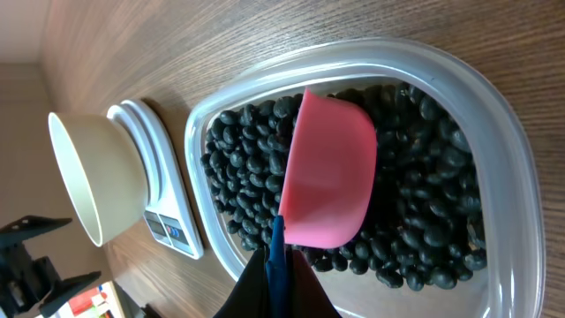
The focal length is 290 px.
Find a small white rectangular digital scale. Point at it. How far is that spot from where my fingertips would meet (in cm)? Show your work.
Where the fingertips would meet: pixel (278, 263), depth ≈ 9.5 cm
Small white rectangular digital scale: pixel (168, 215), depth ≈ 38.0 cm
Forward = object depth - fingertip depth = 38.0 - 9.5 = 28.5 cm
Right of the fingertips ≈ -14.8 cm
Down from the fingertips ≈ 4.2 cm
Total distance = √(forward² + right² + down²) = √(28.5² + (-14.8)² + 4.2²) = 32.4 cm
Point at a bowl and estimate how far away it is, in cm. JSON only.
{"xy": [97, 155], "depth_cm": 29.3}
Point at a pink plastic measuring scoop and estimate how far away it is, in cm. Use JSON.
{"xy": [348, 169], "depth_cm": 12.0}
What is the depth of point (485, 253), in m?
0.108
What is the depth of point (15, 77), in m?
0.845
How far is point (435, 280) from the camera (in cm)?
11.7
